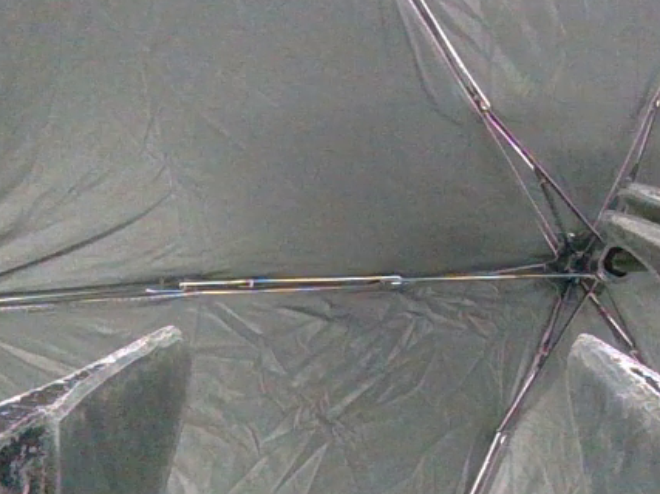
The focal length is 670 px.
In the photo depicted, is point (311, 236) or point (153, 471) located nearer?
point (153, 471)

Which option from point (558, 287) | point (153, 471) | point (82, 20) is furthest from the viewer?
point (558, 287)

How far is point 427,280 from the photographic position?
1.345 feet

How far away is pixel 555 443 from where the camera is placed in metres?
0.384

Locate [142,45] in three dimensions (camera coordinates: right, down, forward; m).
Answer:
(-0.100, -0.110, 0.379)

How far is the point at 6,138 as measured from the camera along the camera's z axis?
1.237ft

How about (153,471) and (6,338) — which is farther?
(6,338)

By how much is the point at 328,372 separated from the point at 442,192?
13.0cm

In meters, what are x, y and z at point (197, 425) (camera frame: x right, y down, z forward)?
(-0.075, 0.102, 0.391)

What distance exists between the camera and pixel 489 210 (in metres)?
0.412

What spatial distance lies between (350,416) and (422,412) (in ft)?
0.141

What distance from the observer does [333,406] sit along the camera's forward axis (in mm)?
392

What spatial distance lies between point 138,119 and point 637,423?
0.337 meters

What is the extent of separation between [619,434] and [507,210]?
0.316 metres

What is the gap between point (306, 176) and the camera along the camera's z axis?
395 millimetres

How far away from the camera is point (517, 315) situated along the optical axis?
1.326ft

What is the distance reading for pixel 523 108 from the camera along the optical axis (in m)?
0.399

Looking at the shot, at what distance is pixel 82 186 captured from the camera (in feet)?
1.258

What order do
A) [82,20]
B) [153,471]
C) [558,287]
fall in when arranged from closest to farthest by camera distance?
[153,471] → [82,20] → [558,287]

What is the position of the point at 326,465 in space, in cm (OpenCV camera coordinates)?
(-0.1, 12.6, 38.4)

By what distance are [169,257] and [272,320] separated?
69mm

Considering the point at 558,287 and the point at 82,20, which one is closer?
the point at 82,20

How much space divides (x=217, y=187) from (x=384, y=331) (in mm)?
129
